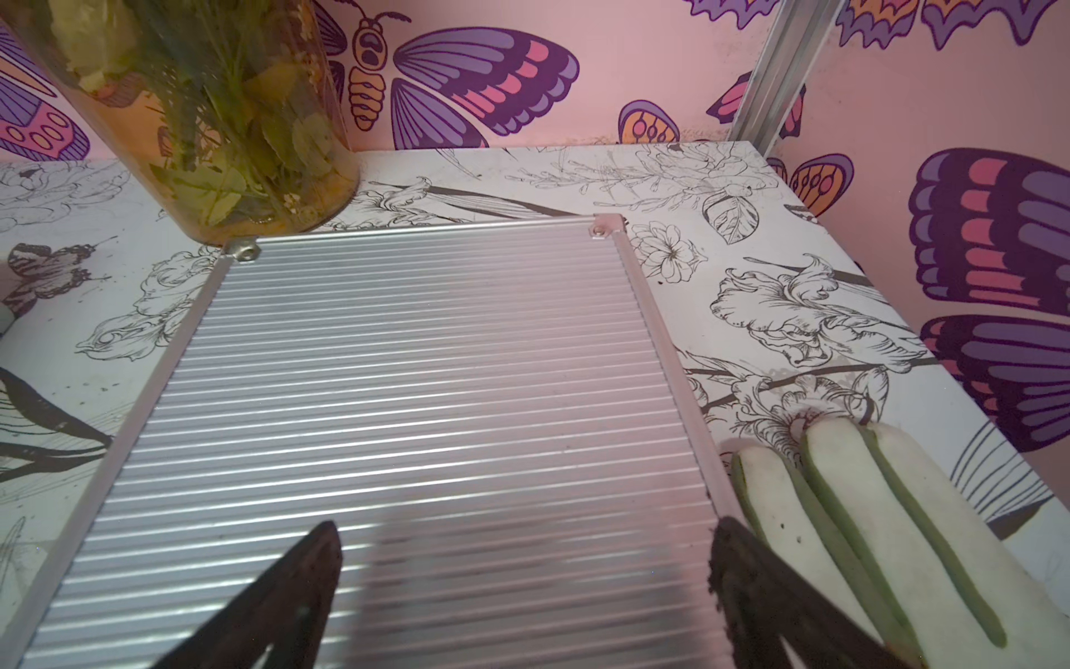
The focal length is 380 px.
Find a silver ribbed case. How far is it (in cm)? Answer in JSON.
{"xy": [432, 386], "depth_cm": 14.4}
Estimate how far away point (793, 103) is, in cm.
37.8
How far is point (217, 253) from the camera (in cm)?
28.3
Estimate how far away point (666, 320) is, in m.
0.248
